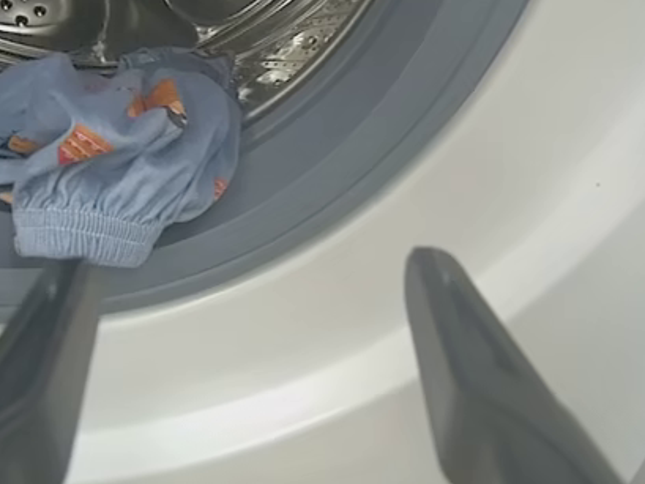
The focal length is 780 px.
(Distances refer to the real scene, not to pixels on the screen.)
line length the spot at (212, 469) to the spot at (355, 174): 14.7 cm.
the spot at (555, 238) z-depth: 29.3 cm.
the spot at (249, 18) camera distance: 60.4 cm.
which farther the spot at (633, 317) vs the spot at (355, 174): The spot at (633, 317).
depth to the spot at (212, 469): 33.2 cm.
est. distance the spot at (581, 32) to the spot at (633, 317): 13.2 cm.
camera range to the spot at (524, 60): 25.2 cm.
